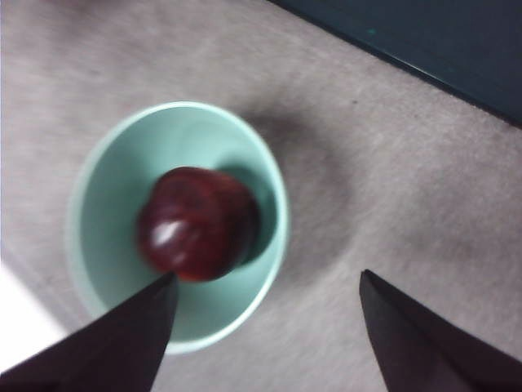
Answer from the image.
What advance is still needed to bring the fingertips level with the plum? Roughly is fine. 53 mm
how much do i slide the jaws over and up or down so they're lined up on the bowl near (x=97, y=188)
Roughly is fine. 97 mm left, 0 mm up
Does the end effector have to travel left to line up with the plum? yes
Along the approach direction, how far must the gripper still advance to reach the bowl? Roughly is fine. 93 mm
